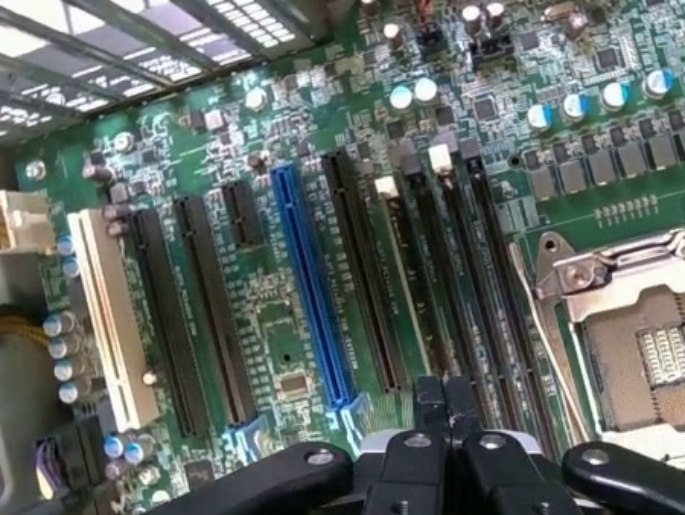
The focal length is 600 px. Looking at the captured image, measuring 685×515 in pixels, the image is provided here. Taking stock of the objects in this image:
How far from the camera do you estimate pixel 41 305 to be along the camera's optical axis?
10.23 inches

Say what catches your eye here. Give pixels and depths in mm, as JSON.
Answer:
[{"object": "open metal-framed CPU socket", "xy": [665, 348], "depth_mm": 200}]

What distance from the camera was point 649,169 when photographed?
19.9 centimetres

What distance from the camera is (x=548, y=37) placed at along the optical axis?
20.6cm

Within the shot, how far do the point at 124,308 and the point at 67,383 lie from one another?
41 mm

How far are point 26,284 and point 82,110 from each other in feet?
0.248

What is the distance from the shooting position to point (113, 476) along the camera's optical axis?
0.803 feet

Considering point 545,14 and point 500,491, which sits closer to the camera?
point 500,491

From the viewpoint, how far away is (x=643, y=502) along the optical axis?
0.297 ft

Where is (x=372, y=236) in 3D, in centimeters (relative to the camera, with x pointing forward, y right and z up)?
(22.5, 1.1, 0.8)

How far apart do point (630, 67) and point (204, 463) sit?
0.722ft

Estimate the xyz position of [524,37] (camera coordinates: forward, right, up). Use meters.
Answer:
(0.207, 0.066, 0.079)

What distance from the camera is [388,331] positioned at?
0.217 m

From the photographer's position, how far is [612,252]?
20.0cm

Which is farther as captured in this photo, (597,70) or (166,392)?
(166,392)

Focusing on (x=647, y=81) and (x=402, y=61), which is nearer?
(x=647, y=81)

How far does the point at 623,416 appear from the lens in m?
0.203

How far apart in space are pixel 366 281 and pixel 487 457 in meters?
0.115
